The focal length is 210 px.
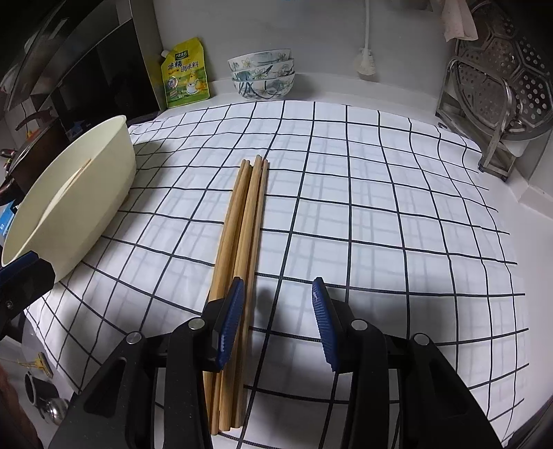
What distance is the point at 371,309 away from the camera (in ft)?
0.419

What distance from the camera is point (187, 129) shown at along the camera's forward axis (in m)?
0.301

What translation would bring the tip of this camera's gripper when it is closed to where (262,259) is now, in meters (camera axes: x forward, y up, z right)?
(0.028, 0.019, -0.013)

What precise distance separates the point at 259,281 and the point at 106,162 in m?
0.197

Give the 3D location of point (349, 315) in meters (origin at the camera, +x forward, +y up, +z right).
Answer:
(0.086, -0.036, 0.032)

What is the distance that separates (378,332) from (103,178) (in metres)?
0.255

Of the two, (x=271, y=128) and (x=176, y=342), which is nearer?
(x=176, y=342)

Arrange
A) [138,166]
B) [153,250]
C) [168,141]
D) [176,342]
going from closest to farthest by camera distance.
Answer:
1. [176,342]
2. [153,250]
3. [138,166]
4. [168,141]

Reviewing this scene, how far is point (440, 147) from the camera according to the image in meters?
0.220

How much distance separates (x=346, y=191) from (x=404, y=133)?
157 millimetres

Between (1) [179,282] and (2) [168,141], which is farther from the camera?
(2) [168,141]

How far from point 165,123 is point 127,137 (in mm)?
161

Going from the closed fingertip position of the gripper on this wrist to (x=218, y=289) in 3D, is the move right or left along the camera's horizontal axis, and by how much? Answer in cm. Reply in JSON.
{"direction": "left", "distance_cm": 4.1}

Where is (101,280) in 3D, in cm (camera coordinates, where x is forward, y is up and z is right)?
(15.1, -4.3, -17.2)

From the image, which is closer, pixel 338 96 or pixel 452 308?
pixel 452 308

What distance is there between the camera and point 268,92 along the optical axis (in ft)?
0.997

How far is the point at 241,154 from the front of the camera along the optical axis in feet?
0.790

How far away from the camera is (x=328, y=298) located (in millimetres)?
100

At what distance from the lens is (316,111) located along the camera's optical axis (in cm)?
26.6

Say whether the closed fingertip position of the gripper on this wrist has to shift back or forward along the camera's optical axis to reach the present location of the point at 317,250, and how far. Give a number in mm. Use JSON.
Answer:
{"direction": "forward", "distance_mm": 29}

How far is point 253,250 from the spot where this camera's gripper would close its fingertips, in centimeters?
4.3

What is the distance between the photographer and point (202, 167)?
0.234m

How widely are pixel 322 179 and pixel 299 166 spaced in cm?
3.1

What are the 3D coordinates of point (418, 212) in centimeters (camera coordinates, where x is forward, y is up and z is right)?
(17.1, 2.2, 13.4)

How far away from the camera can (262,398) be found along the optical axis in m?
0.100

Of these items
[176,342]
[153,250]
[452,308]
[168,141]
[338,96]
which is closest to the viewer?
[176,342]
